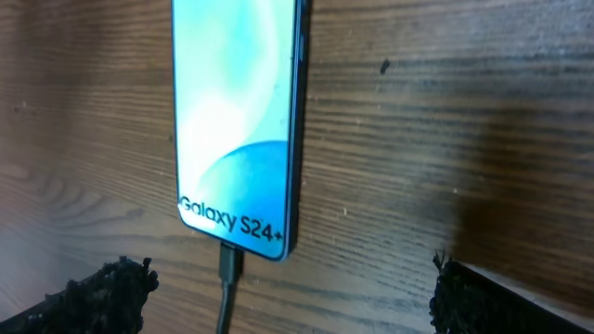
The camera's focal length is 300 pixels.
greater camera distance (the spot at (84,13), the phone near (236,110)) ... spot at (84,13)
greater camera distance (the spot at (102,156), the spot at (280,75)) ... spot at (102,156)
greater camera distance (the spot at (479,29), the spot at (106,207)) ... spot at (106,207)
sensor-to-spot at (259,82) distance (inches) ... 5.1
